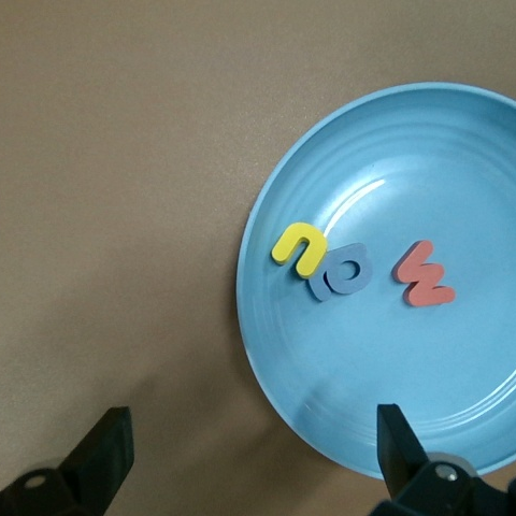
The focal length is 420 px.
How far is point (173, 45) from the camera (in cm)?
20.6
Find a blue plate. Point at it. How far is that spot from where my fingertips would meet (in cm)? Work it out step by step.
Where the fingertips would meet: at (255, 411), depth ≈ 16.4 cm
Blue plate: at (450, 166), depth ≈ 22.0 cm
Ahead = object depth − fingertip depth = 22.0 − 16.4 = 5.6 cm
Right of the fingertips ≈ 10.0 cm
Down from the fingertips ≈ -11.0 cm
Straight-line distance = √(ahead² + right² + down²) = √(5.6² + 10.0² + (-11.0)²) = 15.9 cm
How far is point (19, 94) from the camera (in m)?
0.199
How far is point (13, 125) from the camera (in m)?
0.200
